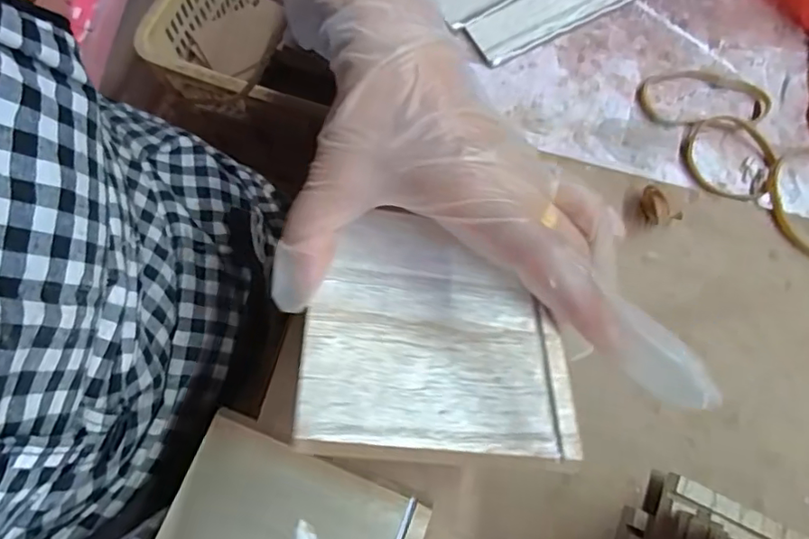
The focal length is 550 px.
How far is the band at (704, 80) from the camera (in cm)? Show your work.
Endpoints: (635, 101), (768, 93)
Physical size ≈ 7.9 cm
Size in the image = √((768 - 635)² + (101 - 93)²) = 133 px
Distance from the camera = focal length × physical size / size in the image = 550 × 7.9 / 133 = 32.7 cm
